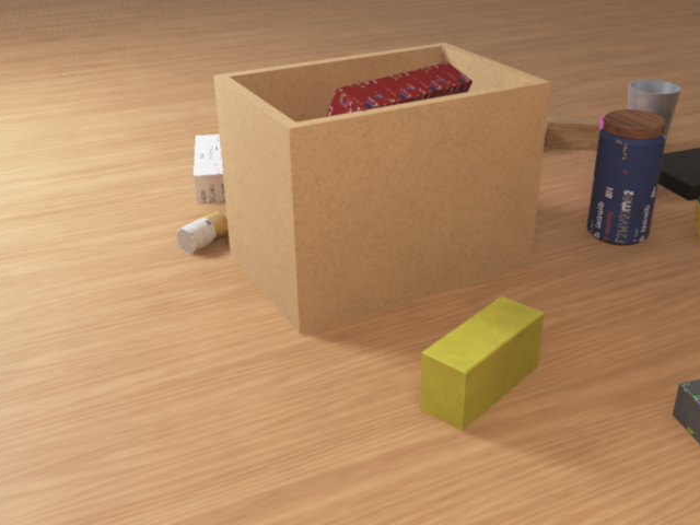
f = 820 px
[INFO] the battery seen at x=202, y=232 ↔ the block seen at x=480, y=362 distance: 43.8cm
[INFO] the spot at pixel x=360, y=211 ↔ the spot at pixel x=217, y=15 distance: 157.6cm
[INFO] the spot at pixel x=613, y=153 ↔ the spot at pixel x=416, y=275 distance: 28.5cm
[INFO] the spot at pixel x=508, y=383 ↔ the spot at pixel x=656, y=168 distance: 37.9cm
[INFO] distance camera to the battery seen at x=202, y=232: 99.4cm
